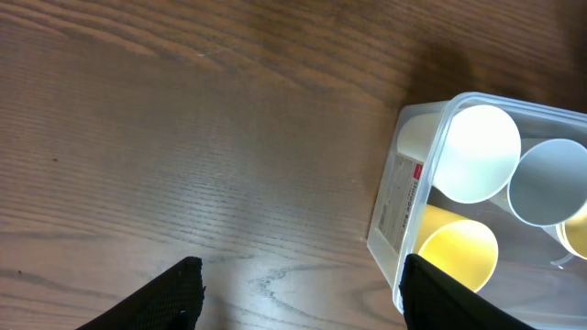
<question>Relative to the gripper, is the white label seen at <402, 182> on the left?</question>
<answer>No.</answer>
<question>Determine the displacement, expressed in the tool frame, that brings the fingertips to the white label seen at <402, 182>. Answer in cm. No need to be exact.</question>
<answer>Right: 9 cm, down: 6 cm, forward: 16 cm.</answer>
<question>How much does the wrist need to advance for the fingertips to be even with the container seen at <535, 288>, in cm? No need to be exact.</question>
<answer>20 cm.</answer>
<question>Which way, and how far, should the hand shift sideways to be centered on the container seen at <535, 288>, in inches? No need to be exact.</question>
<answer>Right: 12 in.</answer>
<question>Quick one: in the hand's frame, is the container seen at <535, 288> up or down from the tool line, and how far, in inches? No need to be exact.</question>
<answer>Down: 9 in.</answer>
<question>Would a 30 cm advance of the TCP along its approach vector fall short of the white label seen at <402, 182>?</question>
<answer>No.</answer>
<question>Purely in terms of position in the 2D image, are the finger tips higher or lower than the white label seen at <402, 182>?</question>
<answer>Lower.</answer>
